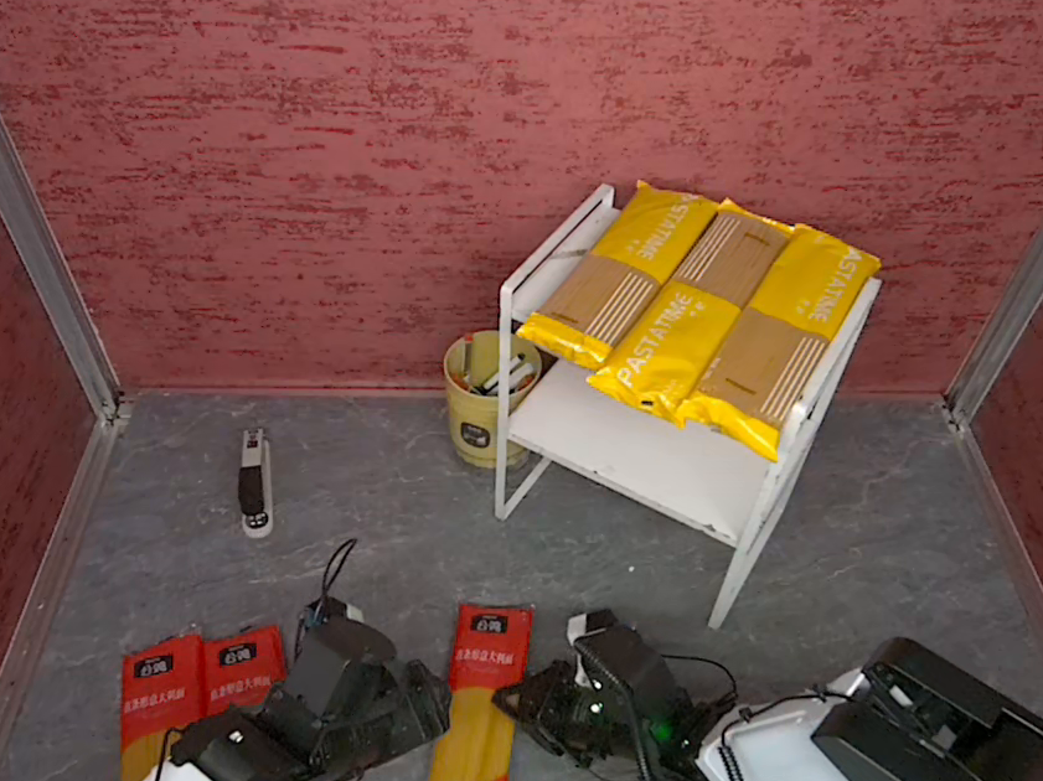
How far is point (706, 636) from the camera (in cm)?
100.8
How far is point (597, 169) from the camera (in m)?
0.99
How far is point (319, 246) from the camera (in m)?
1.07
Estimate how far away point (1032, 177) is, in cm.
101.1
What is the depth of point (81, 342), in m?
1.18
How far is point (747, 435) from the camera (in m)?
0.72
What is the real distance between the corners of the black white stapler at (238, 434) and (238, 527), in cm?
12.5
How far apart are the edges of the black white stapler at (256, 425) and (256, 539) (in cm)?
14.9
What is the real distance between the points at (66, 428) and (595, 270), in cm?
75.2
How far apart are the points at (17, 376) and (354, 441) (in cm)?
40.3
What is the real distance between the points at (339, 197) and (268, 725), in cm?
62.9
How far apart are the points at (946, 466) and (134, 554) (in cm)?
103.7
